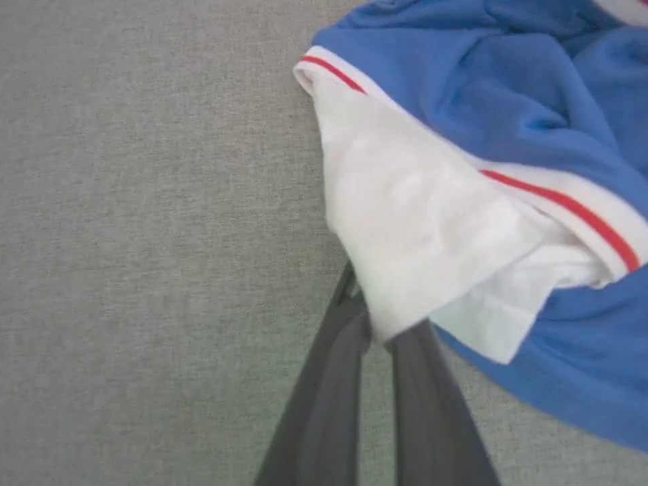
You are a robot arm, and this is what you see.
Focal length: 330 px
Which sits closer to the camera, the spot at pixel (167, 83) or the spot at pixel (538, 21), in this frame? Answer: The spot at pixel (538, 21) is in front.
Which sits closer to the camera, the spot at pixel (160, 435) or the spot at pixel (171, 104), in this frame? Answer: The spot at pixel (160, 435) is in front.
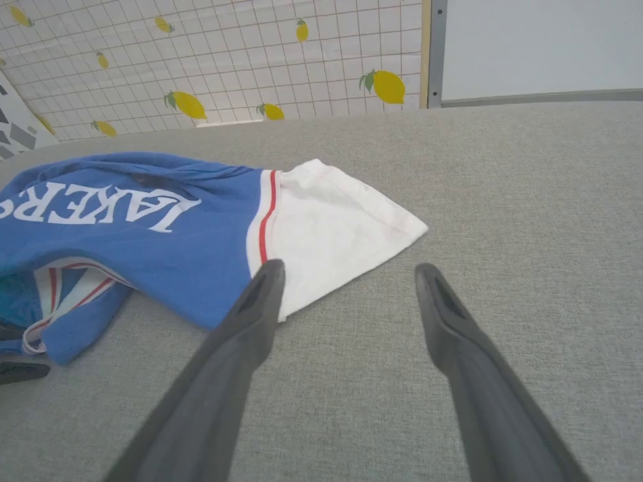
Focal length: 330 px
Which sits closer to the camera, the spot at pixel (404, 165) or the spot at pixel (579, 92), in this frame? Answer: The spot at pixel (404, 165) is in front.
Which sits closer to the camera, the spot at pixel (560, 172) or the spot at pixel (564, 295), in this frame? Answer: The spot at pixel (564, 295) is in front.
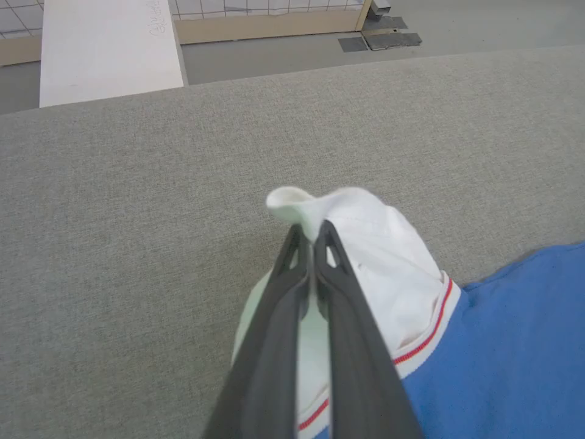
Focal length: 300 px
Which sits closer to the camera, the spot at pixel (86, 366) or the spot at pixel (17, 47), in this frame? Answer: The spot at pixel (86, 366) is in front.
